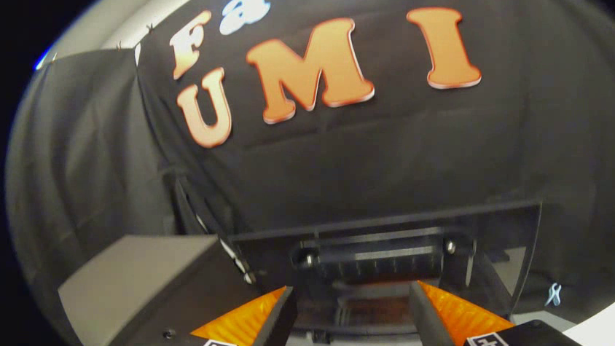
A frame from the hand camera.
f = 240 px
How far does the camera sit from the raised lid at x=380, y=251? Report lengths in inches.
9
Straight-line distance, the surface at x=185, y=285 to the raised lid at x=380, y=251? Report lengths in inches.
9
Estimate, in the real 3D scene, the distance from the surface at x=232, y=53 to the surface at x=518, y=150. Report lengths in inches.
43
